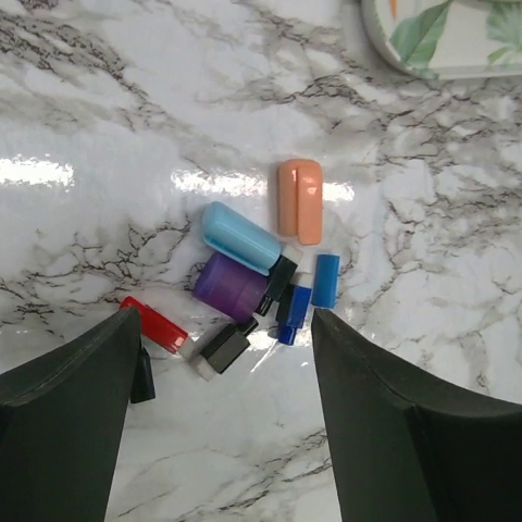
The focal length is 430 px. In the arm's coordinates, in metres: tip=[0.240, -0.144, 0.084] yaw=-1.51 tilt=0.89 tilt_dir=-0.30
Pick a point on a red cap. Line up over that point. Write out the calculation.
Red cap: pixel (160, 331)
Where the gripper would land: (175, 295)
Offset right in the picture ≈ -0.011 m
Offset up in the picture ≈ -0.015 m
Picture right, in the arm's axes = (cos(yaw), sin(yaw)) = (cos(-1.51), sin(-1.51)) = (0.061, -0.998)
Picture up, in the arm's axes = (-sin(yaw), cos(yaw)) = (0.998, 0.061)
Move = offset right × picture right + offset up × picture up = -0.011 × (0.061, -0.998) + (-0.015) × (0.998, 0.061) = (-0.016, 0.010) m
Goal = tip + move = (0.240, -0.144) + (-0.016, 0.010) = (0.224, -0.134) m
Length of the move = √((-0.016)² + 0.010²) = 0.019 m
Lined up before moving (within 0.02 m)? 0.019 < 0.02, so yes
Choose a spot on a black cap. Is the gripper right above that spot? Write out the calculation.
Black cap: pixel (144, 381)
Where the gripper would land: (175, 295)
Offset right in the picture ≈ -0.019 m
Offset up in the picture ≈ -0.038 m
Picture right, in the arm's axes = (cos(yaw), sin(yaw)) = (cos(-1.51), sin(-1.51)) = (0.061, -0.998)
Picture up, in the arm's axes = (-sin(yaw), cos(yaw)) = (0.998, 0.061)
Move = offset right × picture right + offset up × picture up = -0.019 × (0.061, -0.998) + (-0.038) × (0.998, 0.061) = (-0.039, 0.017) m
Goal = tip + move = (0.240, -0.144) + (-0.039, 0.017) = (0.201, -0.127) m
Length of the move = √((-0.039)² + 0.017²) = 0.043 m
Lined up (within 0.02 m)? 0.043 ≥ 0.02, so no
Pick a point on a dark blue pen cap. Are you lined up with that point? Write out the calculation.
Dark blue pen cap: pixel (324, 293)
Where the gripper would land: (175, 295)
Offset right in the picture ≈ 0.083 m
Offset up in the picture ≈ -0.003 m
Picture right, in the arm's axes = (cos(yaw), sin(yaw)) = (cos(-1.51), sin(-1.51)) = (0.061, -0.998)
Picture up, in the arm's axes = (-sin(yaw), cos(yaw)) = (0.998, 0.061)
Move = offset right × picture right + offset up × picture up = 0.083 × (0.061, -0.998) + (-0.003) × (0.998, 0.061) = (0.002, -0.083) m
Goal = tip + move = (0.240, -0.144) + (0.002, -0.083) = (0.242, -0.227) m
Length of the move = √(0.002² + (-0.083)²) = 0.083 m
Lined up (within 0.02 m)? 0.083 ≥ 0.02, so no
